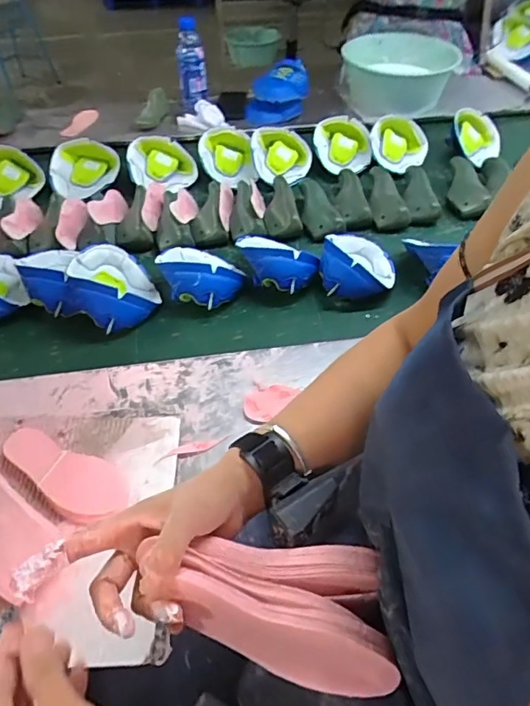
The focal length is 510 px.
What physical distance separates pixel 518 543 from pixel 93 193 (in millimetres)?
1126

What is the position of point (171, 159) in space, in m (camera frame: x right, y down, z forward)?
(-0.225, -0.468, 1.226)

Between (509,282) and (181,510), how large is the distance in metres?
0.26

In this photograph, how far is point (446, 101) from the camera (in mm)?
1470

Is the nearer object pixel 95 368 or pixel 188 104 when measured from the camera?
pixel 95 368

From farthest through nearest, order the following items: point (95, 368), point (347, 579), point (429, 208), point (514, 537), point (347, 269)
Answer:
point (429, 208)
point (347, 269)
point (95, 368)
point (347, 579)
point (514, 537)

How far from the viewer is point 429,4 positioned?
4.937 ft

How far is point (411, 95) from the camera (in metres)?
1.43

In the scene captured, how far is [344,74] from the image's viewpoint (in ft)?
5.10

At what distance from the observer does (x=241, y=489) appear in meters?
0.40

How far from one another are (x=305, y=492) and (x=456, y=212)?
0.88 m

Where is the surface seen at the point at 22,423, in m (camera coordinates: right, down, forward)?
(-0.322, 0.093, 0.675)

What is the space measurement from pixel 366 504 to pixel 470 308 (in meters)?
0.18

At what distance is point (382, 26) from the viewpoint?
1544 millimetres

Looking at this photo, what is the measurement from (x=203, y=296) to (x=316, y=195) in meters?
0.38

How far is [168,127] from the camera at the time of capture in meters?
1.40

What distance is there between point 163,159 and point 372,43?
0.77 metres

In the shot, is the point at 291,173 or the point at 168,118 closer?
the point at 291,173

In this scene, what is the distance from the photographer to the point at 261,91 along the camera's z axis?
1377 millimetres

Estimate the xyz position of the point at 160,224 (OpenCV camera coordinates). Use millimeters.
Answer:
(-211, -260, 1029)

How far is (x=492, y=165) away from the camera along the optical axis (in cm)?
121.1

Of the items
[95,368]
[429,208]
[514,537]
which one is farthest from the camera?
[429,208]

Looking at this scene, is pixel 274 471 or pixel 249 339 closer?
pixel 274 471
